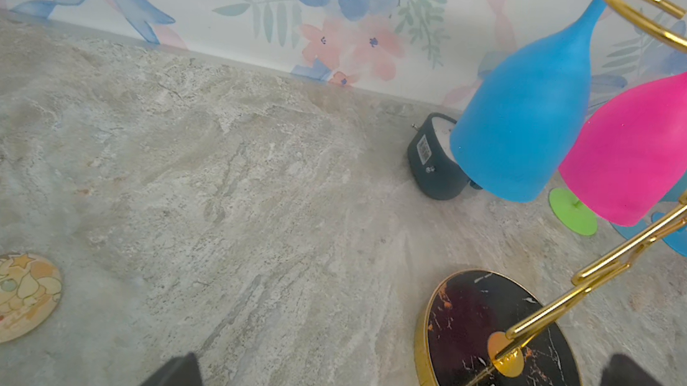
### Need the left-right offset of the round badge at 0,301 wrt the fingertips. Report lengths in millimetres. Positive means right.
-252

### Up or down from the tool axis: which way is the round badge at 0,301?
down

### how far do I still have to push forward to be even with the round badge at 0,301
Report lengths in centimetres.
13.7

